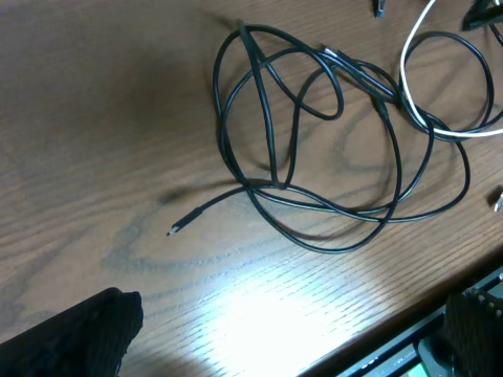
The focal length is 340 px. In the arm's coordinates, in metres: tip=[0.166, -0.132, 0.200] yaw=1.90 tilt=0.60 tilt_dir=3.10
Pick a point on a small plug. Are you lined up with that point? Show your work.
Small plug: pixel (501, 202)
Spot straight below the gripper: (237, 250)
Error right in the image: about 0.278 m
Error up in the image: about 0.048 m
Image right, in the arm's axes = (cos(yaw), sin(yaw)) = (cos(1.90), sin(1.90)) = (-0.323, 0.946)
Image up, in the arm's axes = (-sin(yaw), cos(yaw)) = (-0.946, -0.323)
Move = error right * image right + error up * image up = 0.278 * (-0.323, 0.946) + 0.048 * (-0.946, -0.323) = (-0.135, 0.247) m
Goal = tip + move = (0.166, -0.132) + (-0.135, 0.247) = (0.031, 0.115) m
Length of the move = sqrt((-0.135)^2 + 0.247^2) = 0.281 m
Lined up (within 0.02 m)? 0.281 >= 0.02, so no
